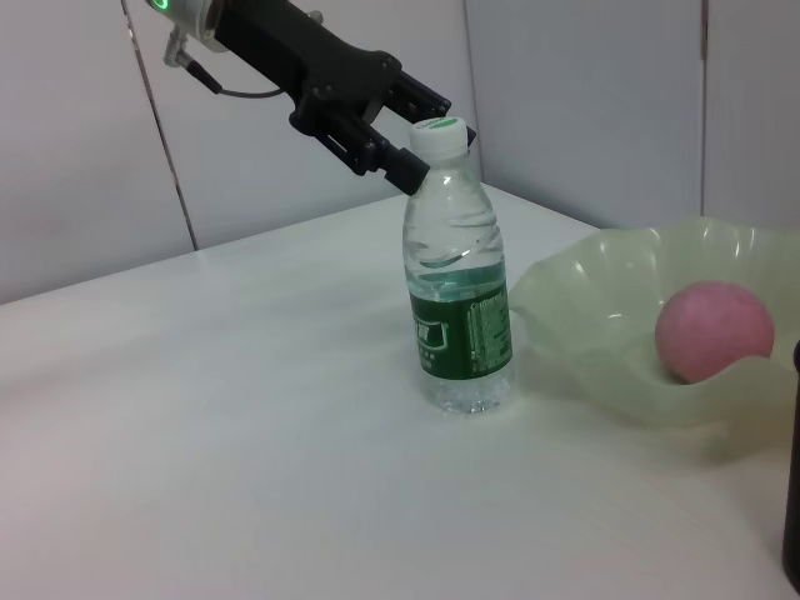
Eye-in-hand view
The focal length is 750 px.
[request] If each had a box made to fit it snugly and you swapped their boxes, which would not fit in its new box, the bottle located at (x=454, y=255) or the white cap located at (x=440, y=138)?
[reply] the bottle
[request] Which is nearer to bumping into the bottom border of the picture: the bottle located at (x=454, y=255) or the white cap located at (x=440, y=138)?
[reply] the bottle
